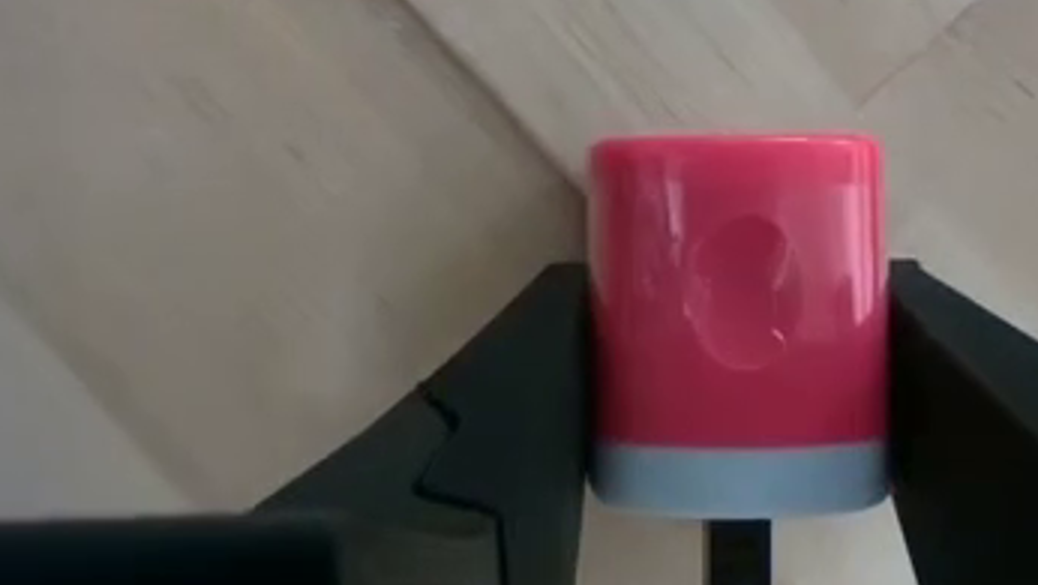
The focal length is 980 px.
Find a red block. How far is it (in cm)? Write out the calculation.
Location: (733, 316)
Edge pixels: (737, 137), (743, 518)
Size in the image = √((743 - 737)² + (518 - 137)²) = 381 px
Physical size ≈ 3.5 cm
Distance = focal length × physical size / size in the image = 980 × 3.5 / 381 = 9.0 cm
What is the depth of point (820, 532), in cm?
11.5
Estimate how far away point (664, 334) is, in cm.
9.0
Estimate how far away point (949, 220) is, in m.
0.117
